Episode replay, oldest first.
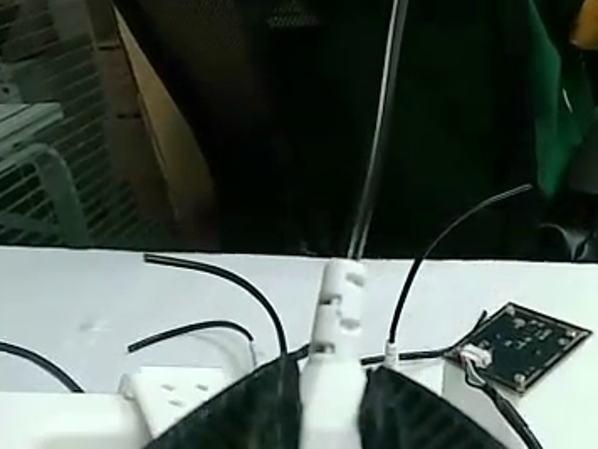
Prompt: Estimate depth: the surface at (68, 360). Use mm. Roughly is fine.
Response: Roughly 548 mm.

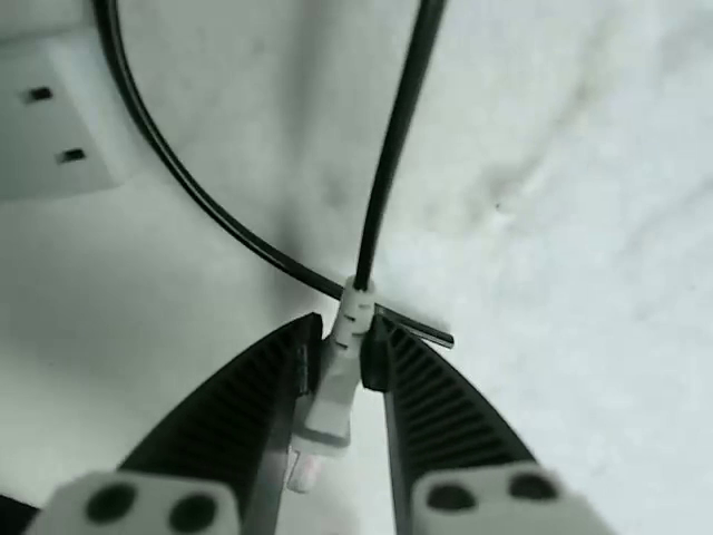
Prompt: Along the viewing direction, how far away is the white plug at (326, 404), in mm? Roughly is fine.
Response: 131 mm, roughly.

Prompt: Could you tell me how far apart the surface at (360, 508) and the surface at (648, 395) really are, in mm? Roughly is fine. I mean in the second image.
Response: Around 107 mm.

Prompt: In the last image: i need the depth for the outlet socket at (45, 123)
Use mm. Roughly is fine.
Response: Close to 102 mm.

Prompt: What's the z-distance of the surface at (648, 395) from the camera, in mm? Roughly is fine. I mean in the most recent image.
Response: About 155 mm.

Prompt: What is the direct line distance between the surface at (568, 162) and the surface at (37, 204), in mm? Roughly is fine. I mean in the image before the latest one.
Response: ~917 mm

